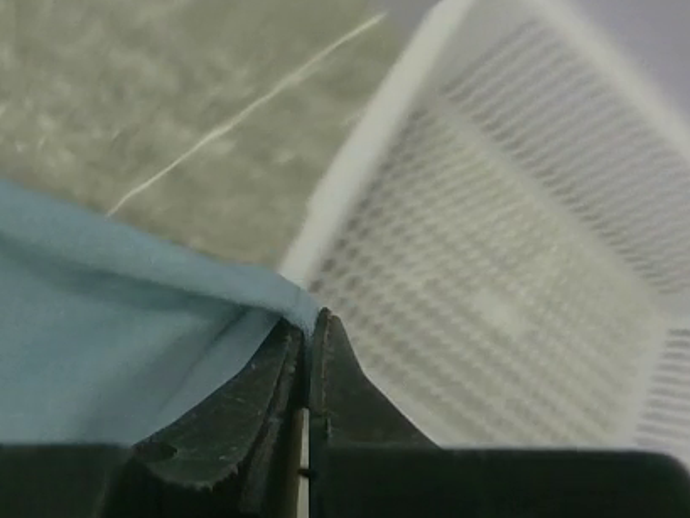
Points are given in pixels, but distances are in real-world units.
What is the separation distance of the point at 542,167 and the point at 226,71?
0.231 metres

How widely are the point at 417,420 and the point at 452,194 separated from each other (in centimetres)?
16.2

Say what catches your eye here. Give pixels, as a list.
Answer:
- white mesh basket (574,269)

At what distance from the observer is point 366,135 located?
13.23 inches

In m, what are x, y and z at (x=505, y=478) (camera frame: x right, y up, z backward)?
(0.008, -0.011, -0.033)

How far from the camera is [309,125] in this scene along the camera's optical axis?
0.443 metres

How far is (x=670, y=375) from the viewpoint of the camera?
50.4 centimetres

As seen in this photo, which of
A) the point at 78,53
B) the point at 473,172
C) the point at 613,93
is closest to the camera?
the point at 78,53

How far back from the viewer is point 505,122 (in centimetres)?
45.9

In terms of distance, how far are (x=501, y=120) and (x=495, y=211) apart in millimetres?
71

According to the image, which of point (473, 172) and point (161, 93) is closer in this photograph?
point (161, 93)

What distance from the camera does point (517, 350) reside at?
48.2 centimetres

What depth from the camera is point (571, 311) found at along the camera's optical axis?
0.516m

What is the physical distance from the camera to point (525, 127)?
45.6 cm

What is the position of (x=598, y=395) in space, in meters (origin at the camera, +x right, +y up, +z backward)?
(0.195, -0.105, -0.513)

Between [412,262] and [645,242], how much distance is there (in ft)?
0.607

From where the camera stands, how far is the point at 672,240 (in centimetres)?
48.7

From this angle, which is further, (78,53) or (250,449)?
(78,53)
